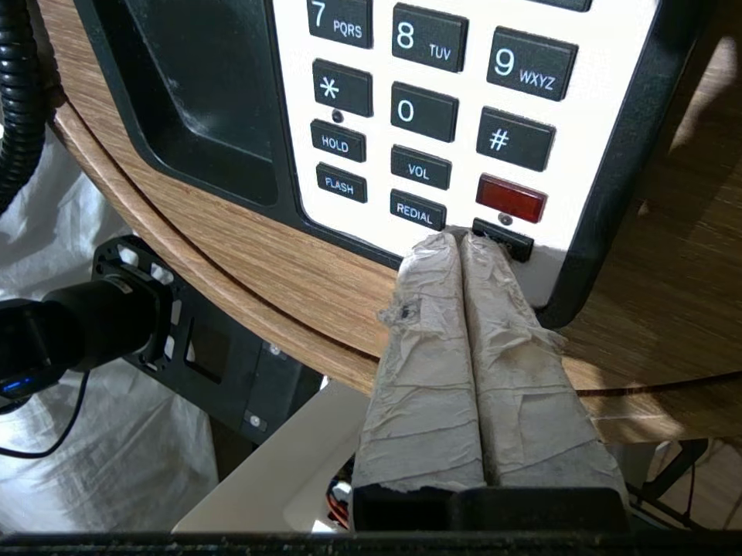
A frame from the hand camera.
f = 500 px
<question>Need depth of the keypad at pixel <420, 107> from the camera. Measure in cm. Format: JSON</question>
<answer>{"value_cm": 10.5}</answer>
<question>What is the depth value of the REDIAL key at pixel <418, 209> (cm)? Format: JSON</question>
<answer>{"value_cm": 12.5}</answer>
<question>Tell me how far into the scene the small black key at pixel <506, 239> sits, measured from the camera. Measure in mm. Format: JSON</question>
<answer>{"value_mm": 119}</answer>
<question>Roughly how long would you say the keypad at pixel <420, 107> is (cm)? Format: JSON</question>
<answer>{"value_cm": 1.5}</answer>
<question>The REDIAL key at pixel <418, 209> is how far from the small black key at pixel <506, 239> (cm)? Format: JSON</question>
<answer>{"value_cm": 2.3}</answer>
